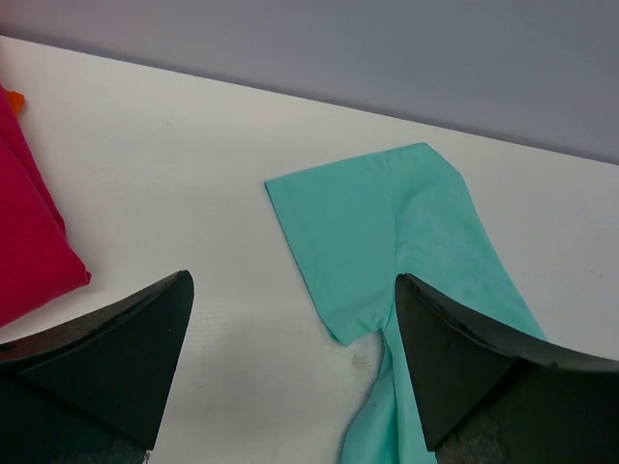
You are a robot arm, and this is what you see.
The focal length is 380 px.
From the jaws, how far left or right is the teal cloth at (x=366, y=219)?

0.059 m right

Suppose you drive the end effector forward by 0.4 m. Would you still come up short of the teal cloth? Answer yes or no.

No

